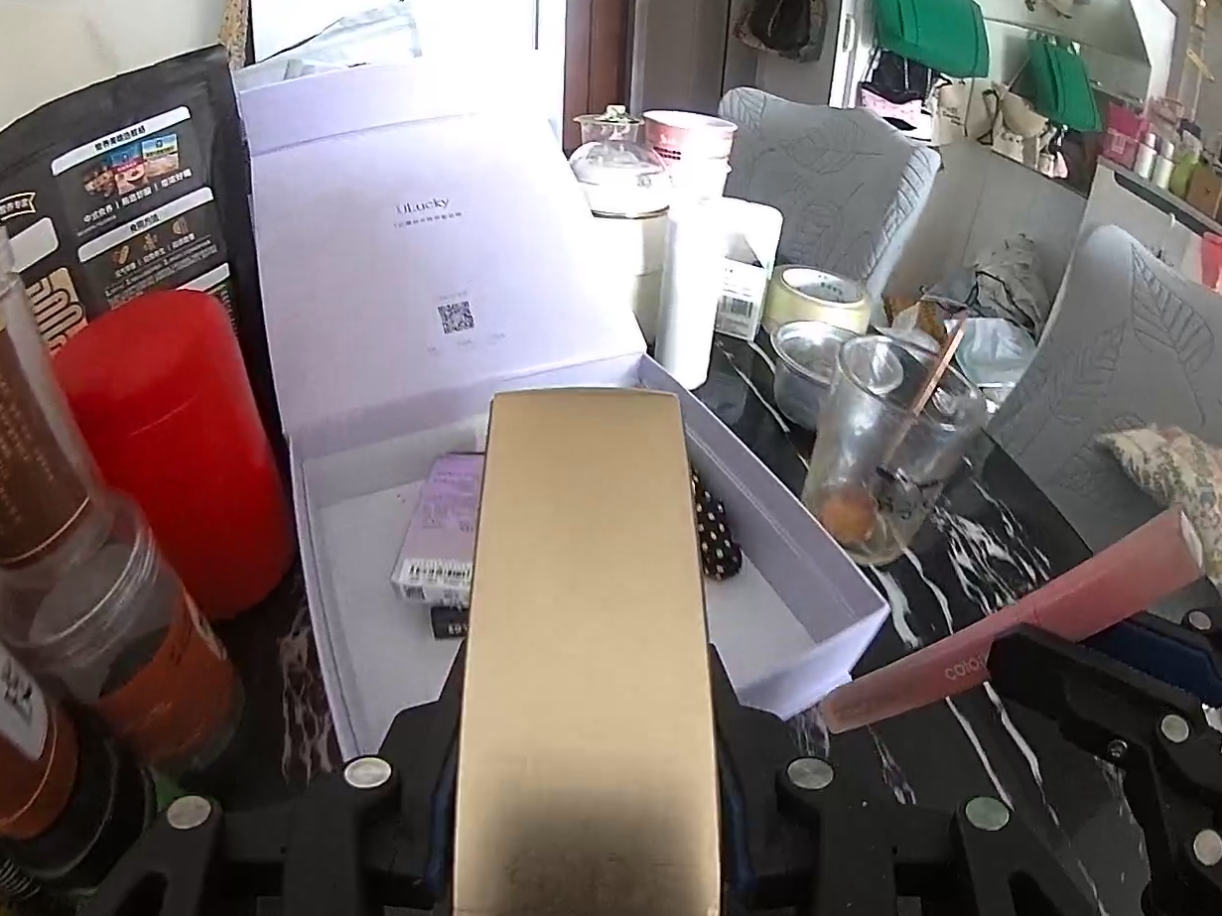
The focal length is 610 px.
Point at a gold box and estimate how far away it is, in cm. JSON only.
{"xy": [587, 863], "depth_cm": 6.9}
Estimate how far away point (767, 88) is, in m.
1.918
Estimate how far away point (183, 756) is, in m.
0.204
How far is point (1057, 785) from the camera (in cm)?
21.2
